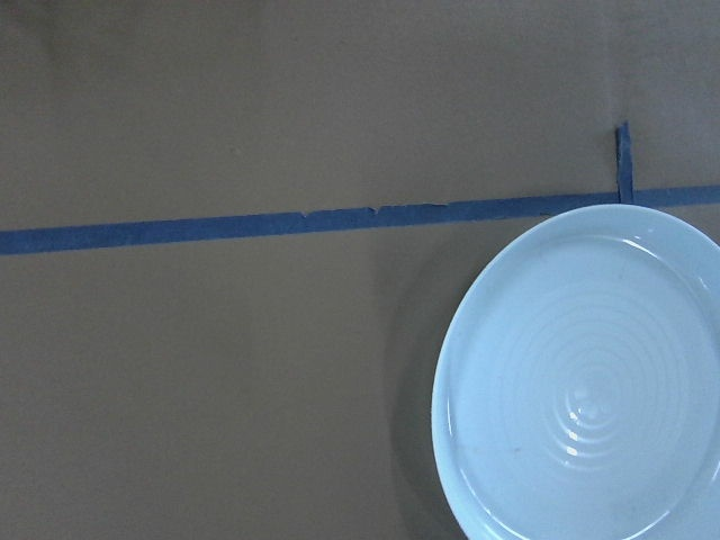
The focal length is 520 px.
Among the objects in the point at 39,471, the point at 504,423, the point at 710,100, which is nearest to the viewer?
the point at 39,471

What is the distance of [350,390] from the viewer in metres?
0.240

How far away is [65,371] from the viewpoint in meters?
0.215

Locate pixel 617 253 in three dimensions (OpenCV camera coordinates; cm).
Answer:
(12.5, -1.0, 25.6)

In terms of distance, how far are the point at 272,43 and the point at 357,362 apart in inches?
5.86

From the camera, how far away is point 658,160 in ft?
0.899

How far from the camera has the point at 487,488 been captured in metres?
0.242

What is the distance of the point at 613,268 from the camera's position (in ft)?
0.841

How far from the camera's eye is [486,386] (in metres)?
0.244

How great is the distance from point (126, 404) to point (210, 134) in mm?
121

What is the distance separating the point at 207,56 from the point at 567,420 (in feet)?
0.774

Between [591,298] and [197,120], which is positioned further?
[591,298]

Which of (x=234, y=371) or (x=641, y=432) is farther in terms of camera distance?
(x=641, y=432)

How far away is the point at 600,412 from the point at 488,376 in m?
0.062

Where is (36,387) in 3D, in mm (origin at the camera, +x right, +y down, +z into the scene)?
(-132, 47, 213)

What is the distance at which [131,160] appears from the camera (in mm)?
221

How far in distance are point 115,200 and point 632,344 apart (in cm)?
25.0

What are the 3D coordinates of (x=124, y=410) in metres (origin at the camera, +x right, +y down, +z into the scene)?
(-0.099, 0.058, 0.220)

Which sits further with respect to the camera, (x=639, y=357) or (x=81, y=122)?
(x=639, y=357)

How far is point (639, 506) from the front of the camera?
0.258 meters

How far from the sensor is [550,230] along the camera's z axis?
9.58 inches

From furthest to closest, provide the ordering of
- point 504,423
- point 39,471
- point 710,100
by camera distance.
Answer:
1. point 710,100
2. point 504,423
3. point 39,471

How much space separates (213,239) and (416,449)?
134mm
